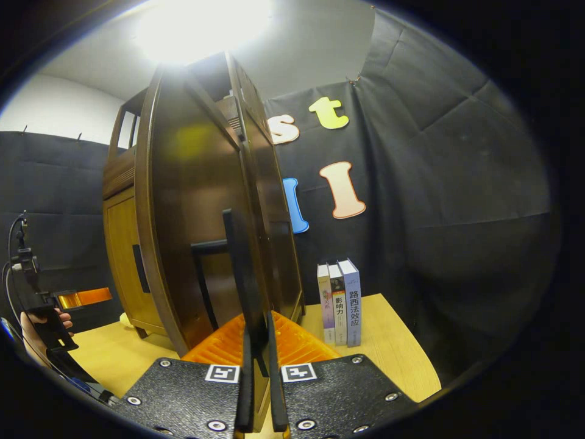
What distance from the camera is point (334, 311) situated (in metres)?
0.412

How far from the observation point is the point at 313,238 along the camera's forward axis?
966 millimetres

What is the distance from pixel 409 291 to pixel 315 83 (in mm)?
1460

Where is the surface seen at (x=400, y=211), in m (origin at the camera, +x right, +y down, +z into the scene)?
(0.461, -0.041, 0.744)

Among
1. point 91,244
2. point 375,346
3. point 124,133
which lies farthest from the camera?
point 124,133

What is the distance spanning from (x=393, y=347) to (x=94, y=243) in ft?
5.218

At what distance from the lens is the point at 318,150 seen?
3.230 ft

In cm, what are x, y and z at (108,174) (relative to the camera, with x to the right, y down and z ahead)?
(-60.2, -18.2, 42.0)

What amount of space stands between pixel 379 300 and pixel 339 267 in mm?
325

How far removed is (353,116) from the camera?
93.1cm

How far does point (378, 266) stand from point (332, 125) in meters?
0.866

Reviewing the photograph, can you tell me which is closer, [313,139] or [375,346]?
[375,346]

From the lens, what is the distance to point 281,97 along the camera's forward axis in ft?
3.539

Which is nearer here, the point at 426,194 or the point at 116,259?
the point at 116,259

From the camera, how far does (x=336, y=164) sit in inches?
37.60

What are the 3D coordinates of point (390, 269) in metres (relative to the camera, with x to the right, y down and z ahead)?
(0.473, 0.258, 0.813)

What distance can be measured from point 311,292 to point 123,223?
0.911 metres

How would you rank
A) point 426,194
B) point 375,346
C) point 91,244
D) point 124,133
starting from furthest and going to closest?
1. point 124,133
2. point 91,244
3. point 426,194
4. point 375,346

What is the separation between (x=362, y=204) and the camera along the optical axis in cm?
91.4

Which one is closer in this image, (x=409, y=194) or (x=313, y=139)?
(x=409, y=194)

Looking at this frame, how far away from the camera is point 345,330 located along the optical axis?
1.320 ft

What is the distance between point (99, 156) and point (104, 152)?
0.215 ft

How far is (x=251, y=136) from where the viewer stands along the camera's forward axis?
1.279 feet
